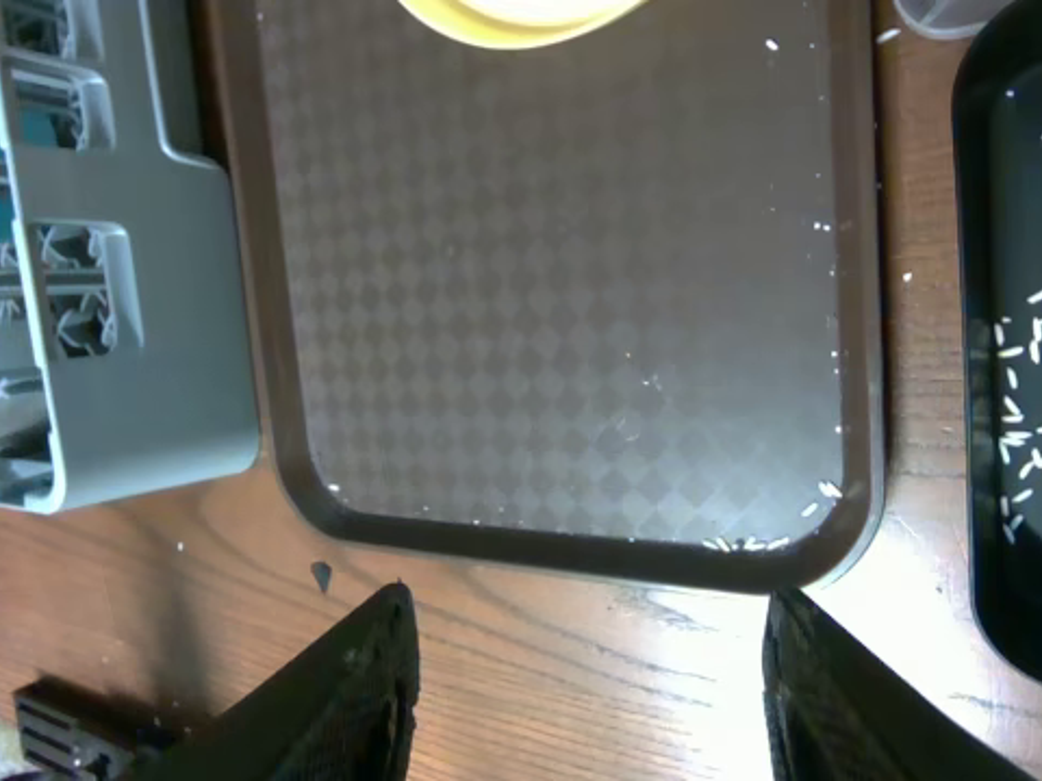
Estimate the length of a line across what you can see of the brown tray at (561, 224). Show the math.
Actual size ≈ 21.4 cm
Edges: (540, 50), (540, 565)
Size in the image = 565 - 50 = 515 px
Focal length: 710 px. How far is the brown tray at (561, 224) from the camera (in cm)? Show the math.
Depth = focal length × actual size / size in the image = 710 × 21.4 / 515 = 29.5 cm
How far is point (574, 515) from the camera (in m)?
0.304
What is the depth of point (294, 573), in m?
0.405
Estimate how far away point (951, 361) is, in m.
0.226
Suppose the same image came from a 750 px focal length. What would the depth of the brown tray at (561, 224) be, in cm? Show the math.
Depth = focal length × actual size / size in the image = 750 × 21.4 / 515 = 31.2 cm
